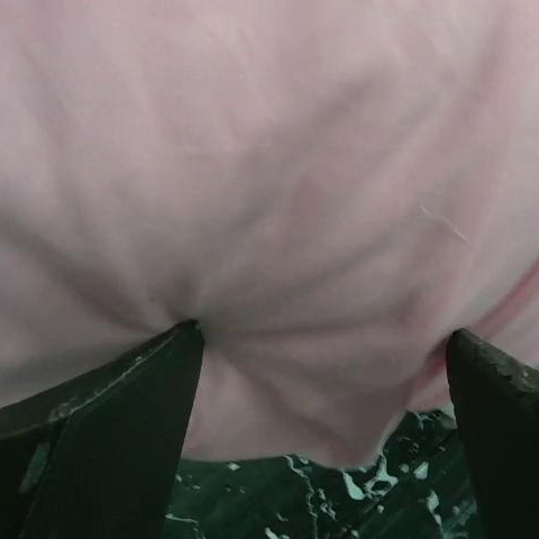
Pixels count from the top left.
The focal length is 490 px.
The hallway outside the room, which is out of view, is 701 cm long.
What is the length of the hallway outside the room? The hallway is 701 cm long.
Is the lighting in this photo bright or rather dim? Rather dim
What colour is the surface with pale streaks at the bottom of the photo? The surface is dark green with pale markings.
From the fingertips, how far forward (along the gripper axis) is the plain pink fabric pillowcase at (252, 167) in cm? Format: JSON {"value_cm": 2.4}
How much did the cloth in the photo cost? Can't tell from the photo
